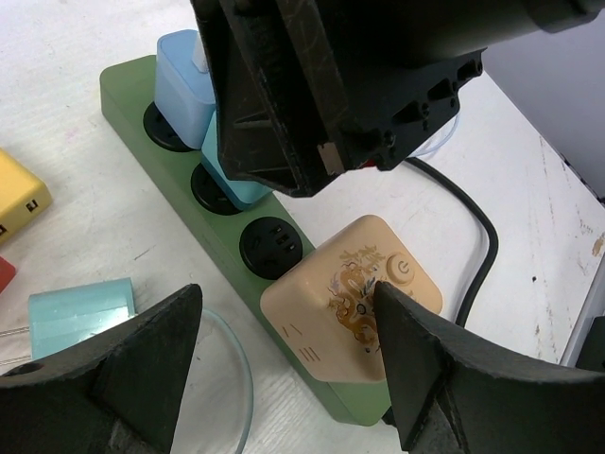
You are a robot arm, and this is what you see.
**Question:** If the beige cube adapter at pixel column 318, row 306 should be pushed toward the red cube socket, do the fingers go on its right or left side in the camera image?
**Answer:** right

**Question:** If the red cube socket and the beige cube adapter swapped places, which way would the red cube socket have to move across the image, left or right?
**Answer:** right

